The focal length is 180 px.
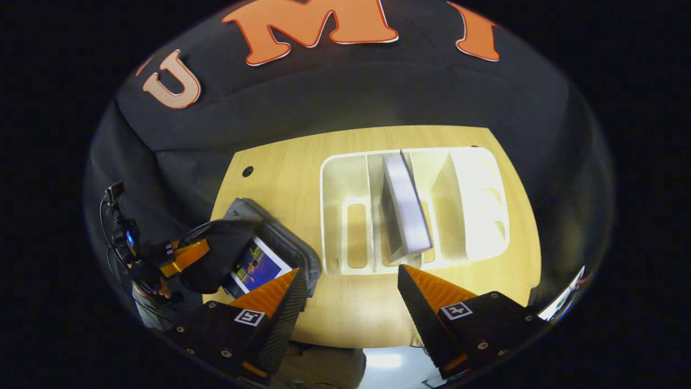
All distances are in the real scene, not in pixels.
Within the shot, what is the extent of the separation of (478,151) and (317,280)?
1.593ft

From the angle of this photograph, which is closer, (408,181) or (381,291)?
(408,181)

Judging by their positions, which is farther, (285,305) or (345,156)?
(345,156)

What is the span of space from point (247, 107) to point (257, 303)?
592mm

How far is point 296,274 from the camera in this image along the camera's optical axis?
0.417 ft

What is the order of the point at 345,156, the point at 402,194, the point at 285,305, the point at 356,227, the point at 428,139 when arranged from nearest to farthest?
1. the point at 285,305
2. the point at 402,194
3. the point at 345,156
4. the point at 356,227
5. the point at 428,139

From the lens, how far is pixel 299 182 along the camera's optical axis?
55.5 cm

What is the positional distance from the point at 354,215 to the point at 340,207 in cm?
4.2

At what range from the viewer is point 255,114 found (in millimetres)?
489

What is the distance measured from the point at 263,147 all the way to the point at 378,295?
749 millimetres

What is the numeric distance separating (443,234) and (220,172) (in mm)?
933

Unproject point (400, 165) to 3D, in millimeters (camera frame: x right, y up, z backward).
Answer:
(76, 46, -236)

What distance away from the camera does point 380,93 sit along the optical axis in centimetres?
43.1

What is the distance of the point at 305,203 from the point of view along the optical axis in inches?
20.04

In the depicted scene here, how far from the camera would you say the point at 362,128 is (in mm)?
614

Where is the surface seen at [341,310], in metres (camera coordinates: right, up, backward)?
(-0.010, -0.306, -0.338)

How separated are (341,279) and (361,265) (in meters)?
0.064

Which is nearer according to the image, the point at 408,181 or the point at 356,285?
the point at 408,181

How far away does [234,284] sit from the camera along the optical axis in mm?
384

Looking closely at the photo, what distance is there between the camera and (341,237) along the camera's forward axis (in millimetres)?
427

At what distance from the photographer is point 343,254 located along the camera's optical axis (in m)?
0.404

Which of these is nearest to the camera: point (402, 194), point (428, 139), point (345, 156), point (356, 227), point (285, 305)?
point (285, 305)

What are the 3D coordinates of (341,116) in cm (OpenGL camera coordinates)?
(-1.3, 29.3, -54.3)
